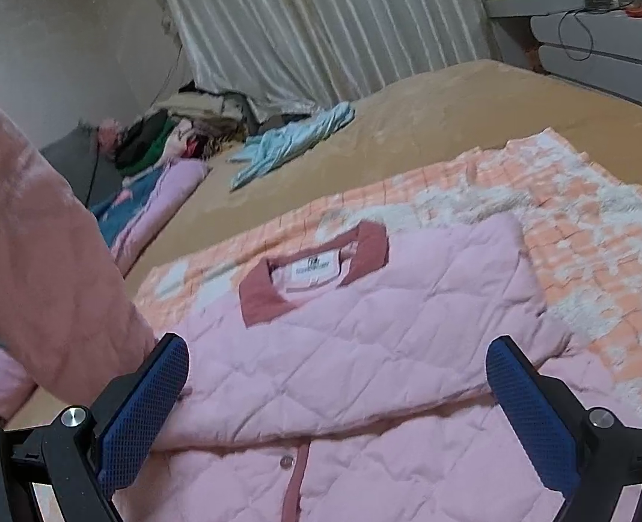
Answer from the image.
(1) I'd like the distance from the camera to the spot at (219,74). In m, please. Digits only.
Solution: 2.490
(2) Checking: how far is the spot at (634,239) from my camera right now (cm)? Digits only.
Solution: 31.6
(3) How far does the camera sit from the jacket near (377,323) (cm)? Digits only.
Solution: 34.5
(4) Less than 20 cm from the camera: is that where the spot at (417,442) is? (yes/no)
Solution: No
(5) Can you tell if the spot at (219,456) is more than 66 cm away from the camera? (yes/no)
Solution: No
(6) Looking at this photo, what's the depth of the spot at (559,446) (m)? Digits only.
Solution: 0.062
